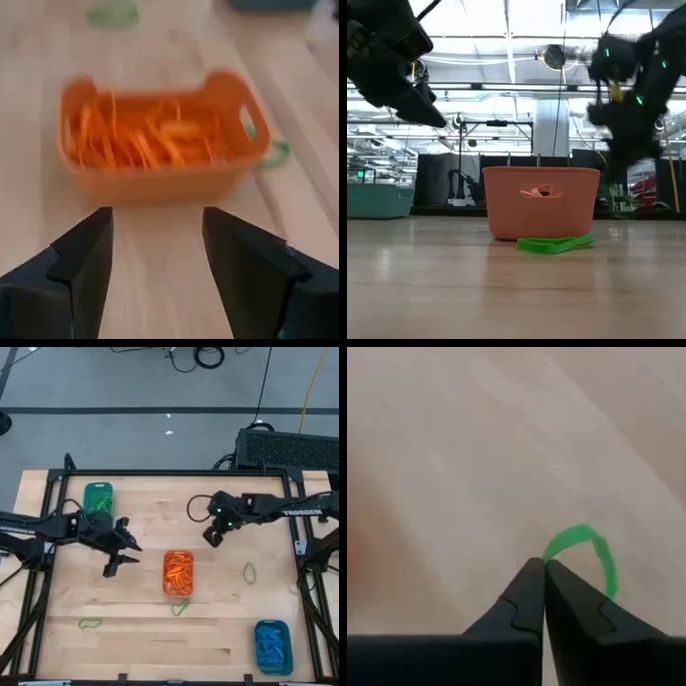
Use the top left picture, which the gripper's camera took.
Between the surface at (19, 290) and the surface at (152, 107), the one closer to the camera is the surface at (19, 290).
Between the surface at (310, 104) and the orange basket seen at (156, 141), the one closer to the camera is the orange basket seen at (156, 141).
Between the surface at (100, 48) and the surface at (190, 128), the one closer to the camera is the surface at (190, 128).
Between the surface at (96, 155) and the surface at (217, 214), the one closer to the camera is the surface at (217, 214).
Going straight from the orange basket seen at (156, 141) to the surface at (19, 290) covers 21.4 cm.
